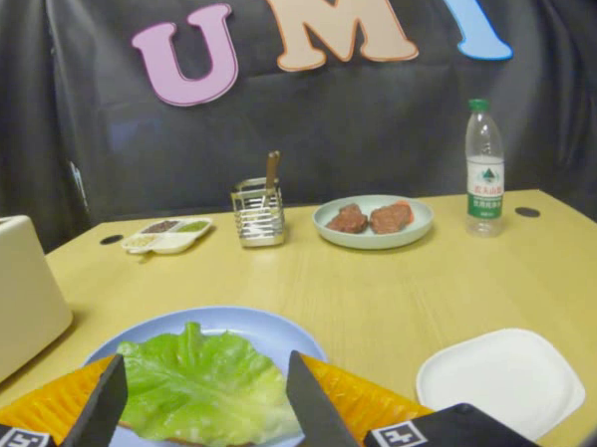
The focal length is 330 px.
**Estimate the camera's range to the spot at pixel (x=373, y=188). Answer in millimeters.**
roughly 843 millimeters

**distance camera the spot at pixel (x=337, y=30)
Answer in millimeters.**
roughly 695 millimeters

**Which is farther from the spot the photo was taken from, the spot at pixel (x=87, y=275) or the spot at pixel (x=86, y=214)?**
the spot at pixel (x=86, y=214)

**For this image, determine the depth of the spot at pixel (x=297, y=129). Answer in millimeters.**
roughly 810 millimeters

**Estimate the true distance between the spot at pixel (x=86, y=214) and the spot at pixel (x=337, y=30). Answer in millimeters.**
roughly 974 millimeters

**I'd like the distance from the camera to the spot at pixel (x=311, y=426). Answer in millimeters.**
roughly 104 millimeters

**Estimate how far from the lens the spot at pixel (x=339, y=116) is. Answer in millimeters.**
roughly 787 millimeters

